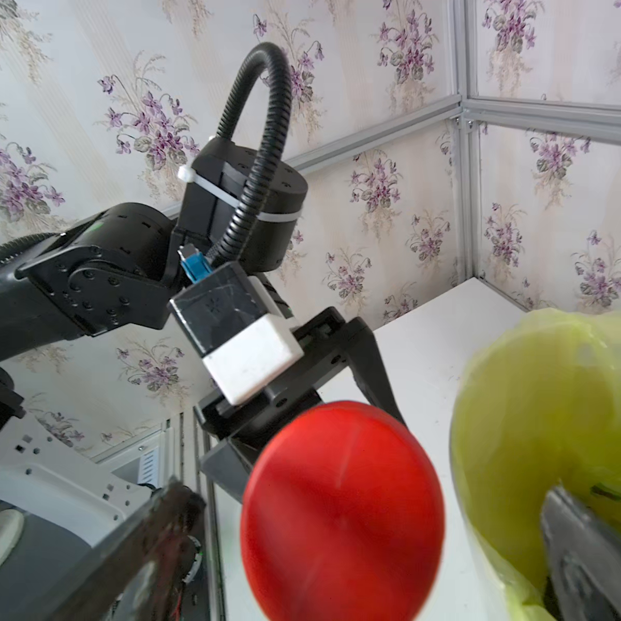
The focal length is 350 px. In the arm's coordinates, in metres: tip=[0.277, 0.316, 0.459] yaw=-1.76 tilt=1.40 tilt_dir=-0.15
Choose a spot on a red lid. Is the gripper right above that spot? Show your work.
Red lid: at (341, 527)
Going straight down, the gripper lands at: (371, 530)
Gap right in the picture ≈ -0.009 m
Gap up in the picture ≈ 0.001 m
Picture right, in the arm's axes = (cos(yaw), sin(yaw)) = (cos(-1.76), sin(-1.76)) = (-0.188, -0.982)
Picture up, in the arm's axes = (-sin(yaw), cos(yaw)) = (0.982, -0.188)
Move = gap right × picture right + gap up × picture up = -0.009 × (-0.188, -0.982) + 0.001 × (0.982, -0.188) = (0.003, 0.009) m
Goal = tip + move = (0.277, 0.316) + (0.003, 0.009) = (0.280, 0.325) m
Distance to move = √(0.003² + 0.009²) = 0.009 m
Lined up (within 0.02 m)? 0.009 < 0.02, so yes
